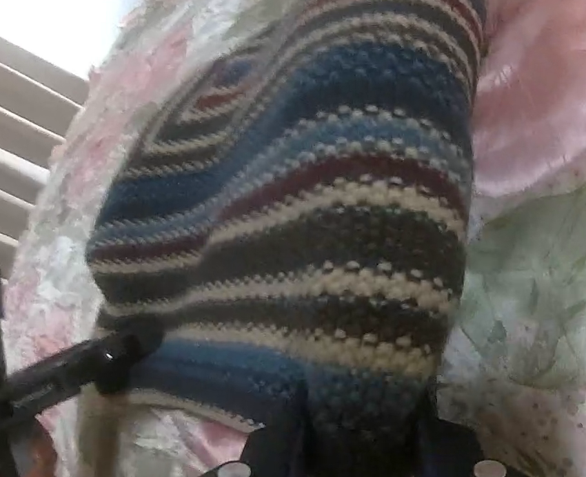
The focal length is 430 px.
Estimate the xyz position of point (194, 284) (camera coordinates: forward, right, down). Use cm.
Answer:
(20.1, -4.8, 2.1)

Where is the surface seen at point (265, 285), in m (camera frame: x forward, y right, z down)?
(0.143, -0.010, 0.016)

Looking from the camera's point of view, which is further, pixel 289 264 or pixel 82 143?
pixel 82 143

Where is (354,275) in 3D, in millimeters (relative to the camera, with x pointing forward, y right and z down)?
(108, 16, 9)

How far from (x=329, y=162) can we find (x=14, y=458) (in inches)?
9.86

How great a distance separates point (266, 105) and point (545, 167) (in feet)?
0.380

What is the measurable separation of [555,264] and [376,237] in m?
0.060

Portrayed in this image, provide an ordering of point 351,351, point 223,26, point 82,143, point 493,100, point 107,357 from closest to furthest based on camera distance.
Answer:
point 351,351 < point 493,100 < point 107,357 < point 223,26 < point 82,143

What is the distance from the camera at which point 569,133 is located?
125 mm

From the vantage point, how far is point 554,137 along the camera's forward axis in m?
0.130

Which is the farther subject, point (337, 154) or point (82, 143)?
point (82, 143)

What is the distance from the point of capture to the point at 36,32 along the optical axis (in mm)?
1262

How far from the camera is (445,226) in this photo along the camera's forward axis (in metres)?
0.109

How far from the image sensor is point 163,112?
285 millimetres

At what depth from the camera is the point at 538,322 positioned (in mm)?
111

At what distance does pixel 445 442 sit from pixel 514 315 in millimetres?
56

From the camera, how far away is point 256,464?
8.1 centimetres

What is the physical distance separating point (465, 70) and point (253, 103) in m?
0.107

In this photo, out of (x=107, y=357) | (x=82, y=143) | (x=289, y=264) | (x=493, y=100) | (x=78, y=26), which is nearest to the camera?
(x=289, y=264)

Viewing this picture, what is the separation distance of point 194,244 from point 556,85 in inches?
7.22

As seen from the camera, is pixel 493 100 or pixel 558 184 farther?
pixel 493 100

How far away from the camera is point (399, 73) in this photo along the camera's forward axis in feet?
0.398

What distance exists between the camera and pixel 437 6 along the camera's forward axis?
140mm
